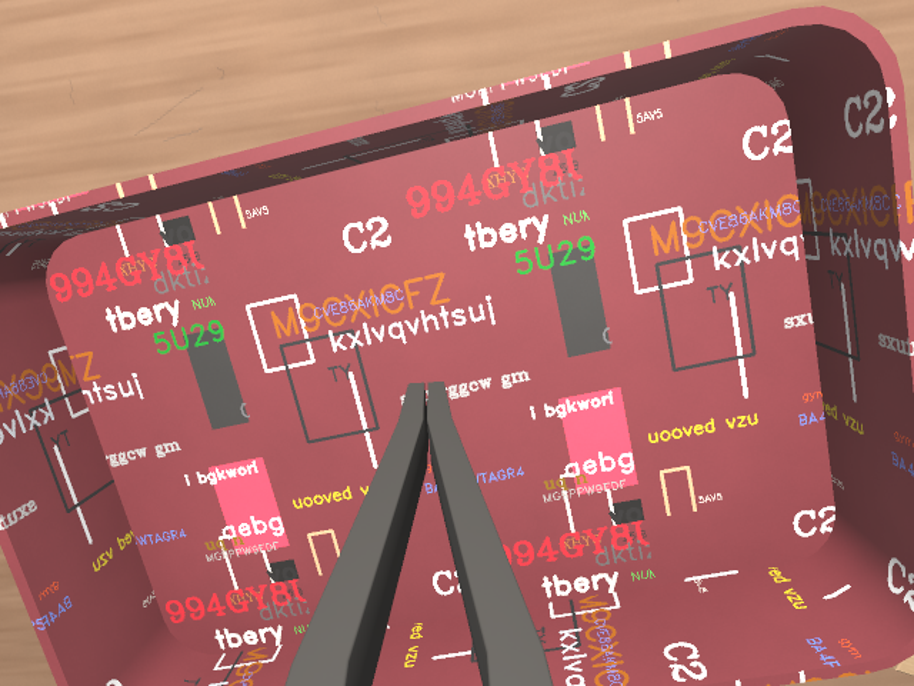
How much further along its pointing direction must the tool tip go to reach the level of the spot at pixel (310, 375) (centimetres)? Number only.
4.2
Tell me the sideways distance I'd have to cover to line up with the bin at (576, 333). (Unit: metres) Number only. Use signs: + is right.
0.052
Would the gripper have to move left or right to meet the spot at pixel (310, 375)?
left
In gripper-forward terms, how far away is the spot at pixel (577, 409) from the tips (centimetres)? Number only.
2.9
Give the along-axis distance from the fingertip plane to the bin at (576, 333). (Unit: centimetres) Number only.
3.8
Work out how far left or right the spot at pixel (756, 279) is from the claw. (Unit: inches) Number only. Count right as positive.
4.4
